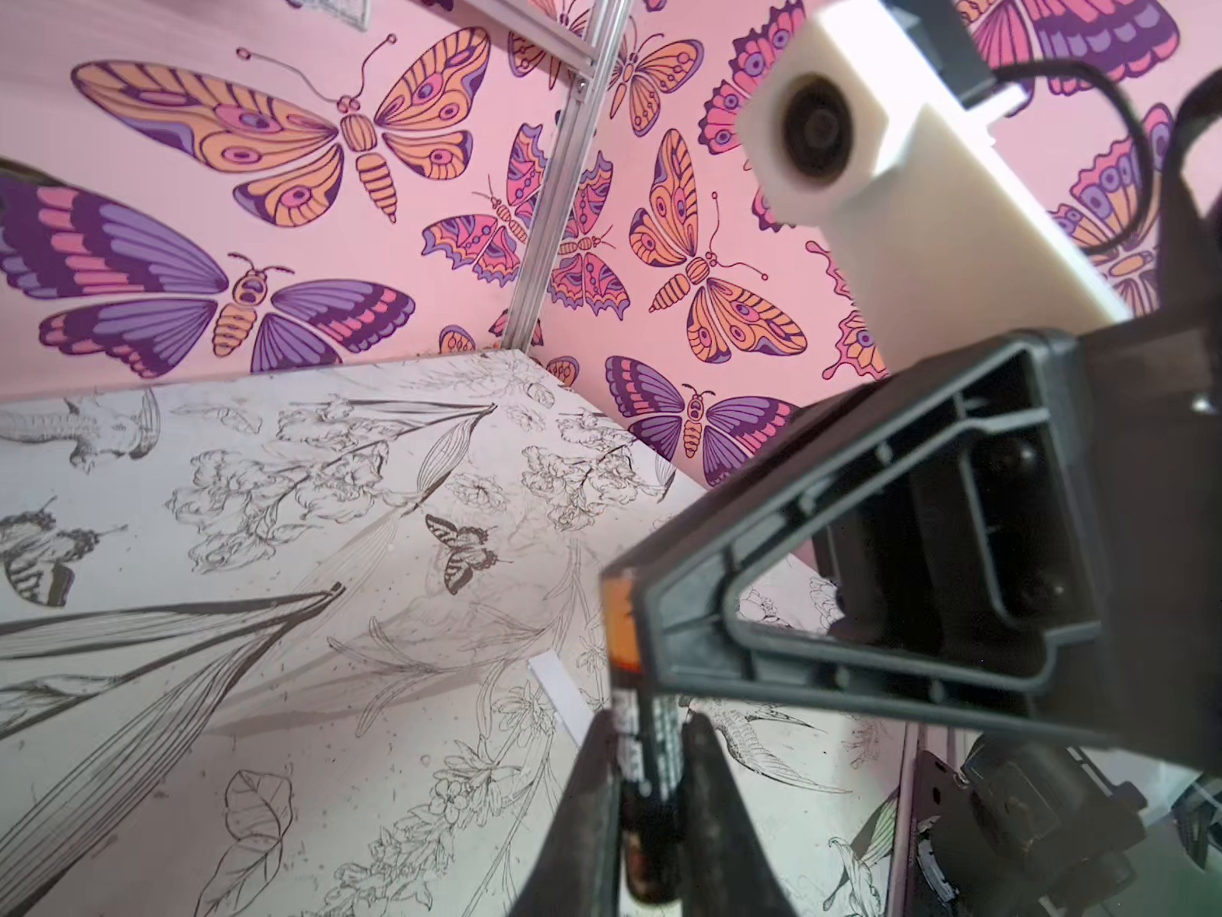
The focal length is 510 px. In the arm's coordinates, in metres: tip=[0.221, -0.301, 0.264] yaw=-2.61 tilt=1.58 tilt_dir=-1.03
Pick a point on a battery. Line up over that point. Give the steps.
Battery: at (649, 785)
Spot straight below the gripper: (654, 741)
Offset right in the picture ≈ -0.006 m
Offset up in the picture ≈ -0.016 m
Picture right, in the arm's axes = (cos(yaw), sin(yaw)) = (cos(-2.61), sin(-2.61)) = (-0.862, -0.507)
Picture up, in the arm's axes = (-sin(yaw), cos(yaw)) = (0.507, -0.862)
Move = offset right · picture right + offset up · picture up = -0.006 · (-0.862, -0.507) + (-0.016) · (0.507, -0.862) = (-0.003, 0.017) m
Target = tip + move = (0.221, -0.301) + (-0.003, 0.017) = (0.218, -0.284) m
Distance to move = √((-0.003)² + 0.017²) = 0.017 m
Lined up before the move (within 0.02 m)? 0.017 < 0.02, so yes
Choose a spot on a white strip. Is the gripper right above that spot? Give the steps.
White strip: at (561, 694)
Spot straight below the gripper: (654, 741)
Offset right in the picture ≈ 0.022 m, ignoring height (the point only appears left of the landing spot because of the viewpoint)
Offset up in the picture ≈ 0.210 m
Picture right, in the arm's axes = (cos(yaw), sin(yaw)) = (cos(-2.61), sin(-2.61)) = (-0.862, -0.507)
Picture up, in the arm's axes = (-sin(yaw), cos(yaw)) = (0.507, -0.862)
Move = offset right · picture right + offset up · picture up = 0.022 · (-0.862, -0.507) + 0.210 · (0.507, -0.862) = (0.088, -0.192) m
Target = tip + move = (0.221, -0.301) + (0.088, -0.192) = (0.309, -0.493) m
Distance to move = √(0.088² + (-0.192)²) = 0.211 m
Lined up (within 0.02 m)? 0.211 ≥ 0.02, so no
